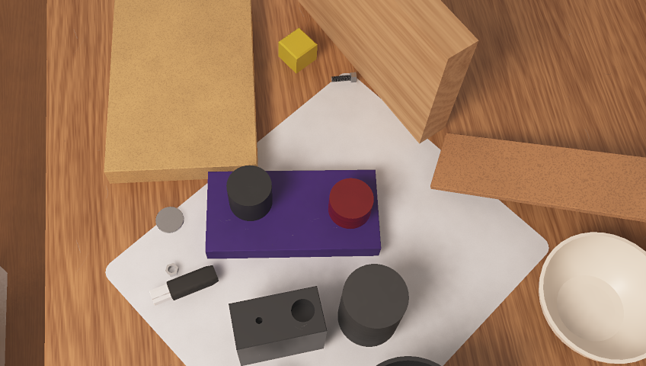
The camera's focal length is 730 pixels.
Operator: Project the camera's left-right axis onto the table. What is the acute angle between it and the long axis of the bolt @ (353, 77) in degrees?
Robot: 7 degrees
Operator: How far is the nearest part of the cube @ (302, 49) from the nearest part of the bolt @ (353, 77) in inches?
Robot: 1 in
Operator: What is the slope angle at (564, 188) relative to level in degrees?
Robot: 19 degrees
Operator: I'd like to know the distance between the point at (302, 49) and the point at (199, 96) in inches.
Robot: 4 in
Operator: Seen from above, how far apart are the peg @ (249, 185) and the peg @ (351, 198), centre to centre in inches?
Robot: 3 in
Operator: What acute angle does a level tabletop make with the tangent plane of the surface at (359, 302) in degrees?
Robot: 0 degrees
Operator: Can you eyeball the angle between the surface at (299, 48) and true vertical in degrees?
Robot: 90 degrees
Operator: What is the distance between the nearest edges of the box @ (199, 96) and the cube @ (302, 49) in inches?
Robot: 1 in
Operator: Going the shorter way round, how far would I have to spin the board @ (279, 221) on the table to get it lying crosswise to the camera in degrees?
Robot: 2 degrees
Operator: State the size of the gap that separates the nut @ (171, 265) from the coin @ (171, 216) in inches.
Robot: 1 in
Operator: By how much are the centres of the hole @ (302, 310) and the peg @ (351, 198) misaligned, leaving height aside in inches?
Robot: 4 in
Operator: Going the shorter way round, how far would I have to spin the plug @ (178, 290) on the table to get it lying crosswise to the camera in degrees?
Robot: 24 degrees
